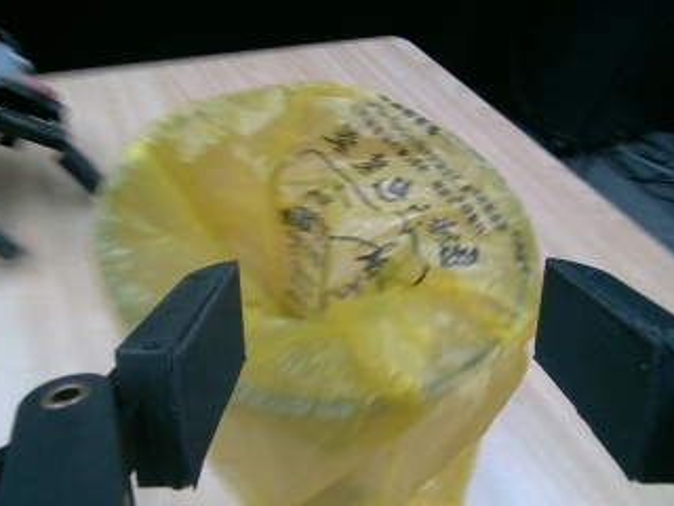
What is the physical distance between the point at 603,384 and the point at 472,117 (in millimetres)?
517

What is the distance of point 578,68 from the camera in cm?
139.6

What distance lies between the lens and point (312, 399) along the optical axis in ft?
0.41

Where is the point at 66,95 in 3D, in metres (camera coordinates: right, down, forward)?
(-0.276, -0.160, 0.471)

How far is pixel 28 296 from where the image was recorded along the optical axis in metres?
0.32

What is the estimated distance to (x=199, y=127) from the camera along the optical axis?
7.71 inches

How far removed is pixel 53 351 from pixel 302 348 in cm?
23.4

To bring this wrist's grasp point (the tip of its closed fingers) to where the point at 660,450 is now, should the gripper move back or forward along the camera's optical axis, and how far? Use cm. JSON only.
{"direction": "back", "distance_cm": 4.5}

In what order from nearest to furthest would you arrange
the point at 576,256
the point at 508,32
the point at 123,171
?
the point at 123,171
the point at 576,256
the point at 508,32

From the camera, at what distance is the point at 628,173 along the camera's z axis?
1.65 metres

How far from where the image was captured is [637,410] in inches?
2.71

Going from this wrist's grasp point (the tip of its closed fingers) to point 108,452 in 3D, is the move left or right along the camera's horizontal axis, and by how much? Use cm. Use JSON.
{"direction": "left", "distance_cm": 3.8}

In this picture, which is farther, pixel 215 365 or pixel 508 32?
pixel 508 32

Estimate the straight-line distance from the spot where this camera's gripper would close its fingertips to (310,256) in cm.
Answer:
11.1

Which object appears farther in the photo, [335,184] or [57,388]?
[335,184]

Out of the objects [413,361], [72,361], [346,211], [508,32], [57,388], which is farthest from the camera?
[508,32]

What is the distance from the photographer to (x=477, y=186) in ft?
0.64

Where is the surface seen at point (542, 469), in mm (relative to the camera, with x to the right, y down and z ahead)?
(127, 134, 279)

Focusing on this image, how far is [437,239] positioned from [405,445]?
0.270 feet

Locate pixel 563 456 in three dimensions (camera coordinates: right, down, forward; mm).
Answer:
(144, 129, 286)

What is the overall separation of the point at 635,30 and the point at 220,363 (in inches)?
62.38

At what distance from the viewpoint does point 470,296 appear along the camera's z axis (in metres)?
0.16

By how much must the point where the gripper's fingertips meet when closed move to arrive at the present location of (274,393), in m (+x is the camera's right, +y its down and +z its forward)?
(-0.028, 0.029, 0.006)

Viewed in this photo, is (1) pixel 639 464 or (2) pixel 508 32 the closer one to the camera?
(1) pixel 639 464

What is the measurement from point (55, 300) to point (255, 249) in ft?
0.59

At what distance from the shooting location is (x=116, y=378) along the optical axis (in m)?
0.07

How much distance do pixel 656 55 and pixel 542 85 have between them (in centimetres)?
32.2
